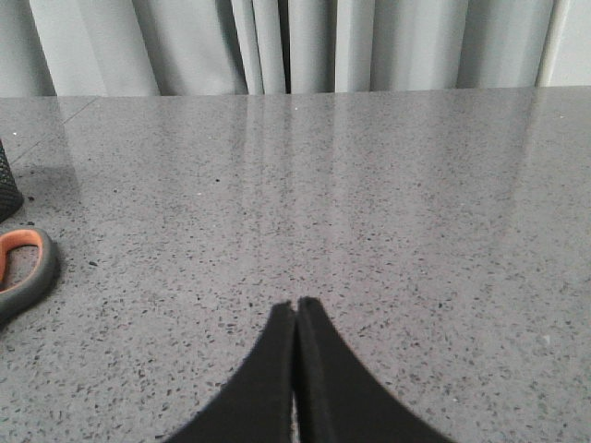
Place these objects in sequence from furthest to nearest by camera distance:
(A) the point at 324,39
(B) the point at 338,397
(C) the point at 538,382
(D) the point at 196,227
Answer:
(A) the point at 324,39 → (D) the point at 196,227 → (C) the point at 538,382 → (B) the point at 338,397

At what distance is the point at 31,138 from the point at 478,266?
1.386 feet

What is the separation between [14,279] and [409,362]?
0.214m

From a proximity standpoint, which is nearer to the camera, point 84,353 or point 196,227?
point 84,353

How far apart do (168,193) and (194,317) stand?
0.469 feet

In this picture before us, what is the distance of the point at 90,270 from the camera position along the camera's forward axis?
0.843 ft

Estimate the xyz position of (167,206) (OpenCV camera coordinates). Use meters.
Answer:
(-0.094, -0.004, 0.323)

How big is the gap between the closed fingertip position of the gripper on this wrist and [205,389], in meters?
0.088

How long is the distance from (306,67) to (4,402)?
508mm

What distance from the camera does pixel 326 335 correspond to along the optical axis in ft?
0.303

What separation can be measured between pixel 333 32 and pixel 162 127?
26.3 cm

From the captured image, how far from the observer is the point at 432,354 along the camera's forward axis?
20.0cm

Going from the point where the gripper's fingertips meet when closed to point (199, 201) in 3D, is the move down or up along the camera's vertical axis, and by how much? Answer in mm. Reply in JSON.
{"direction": "up", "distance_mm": 39}

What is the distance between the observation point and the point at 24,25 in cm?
55.8

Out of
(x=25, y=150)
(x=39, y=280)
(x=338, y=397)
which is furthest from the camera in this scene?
(x=25, y=150)

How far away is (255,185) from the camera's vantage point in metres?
0.351

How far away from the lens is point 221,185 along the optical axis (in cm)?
35.0

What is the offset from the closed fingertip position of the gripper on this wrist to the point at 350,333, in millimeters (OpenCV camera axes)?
(23, 25, 95)

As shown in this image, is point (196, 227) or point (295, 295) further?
point (196, 227)

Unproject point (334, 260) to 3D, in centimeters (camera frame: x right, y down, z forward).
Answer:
(2.1, 2.8, 26.2)

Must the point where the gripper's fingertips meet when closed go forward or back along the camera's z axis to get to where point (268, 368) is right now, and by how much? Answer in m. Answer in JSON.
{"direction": "back", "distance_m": 0.036}

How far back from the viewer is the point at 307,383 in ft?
0.261

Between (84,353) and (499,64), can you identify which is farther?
(499,64)

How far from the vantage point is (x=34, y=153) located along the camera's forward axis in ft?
1.355

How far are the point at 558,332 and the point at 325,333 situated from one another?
0.166 m

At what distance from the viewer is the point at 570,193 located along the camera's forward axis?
1.085 feet

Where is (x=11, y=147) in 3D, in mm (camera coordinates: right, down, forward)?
(-269, -61, 427)
